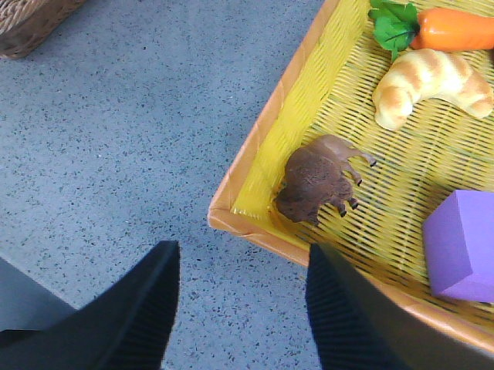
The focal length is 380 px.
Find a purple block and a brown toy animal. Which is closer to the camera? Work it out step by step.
Purple block: pixel (458, 229), depth ≈ 25.5 cm
Brown toy animal: pixel (318, 183), depth ≈ 28.7 cm
Depths: 25.5 < 28.7
Closer to the camera: purple block
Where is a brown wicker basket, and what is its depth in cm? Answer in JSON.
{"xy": [28, 21], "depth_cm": 35.1}
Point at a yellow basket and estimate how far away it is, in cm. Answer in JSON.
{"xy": [441, 152], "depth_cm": 34.5}
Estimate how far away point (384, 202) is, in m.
0.32
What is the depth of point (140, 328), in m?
0.08
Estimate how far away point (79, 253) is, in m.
0.30
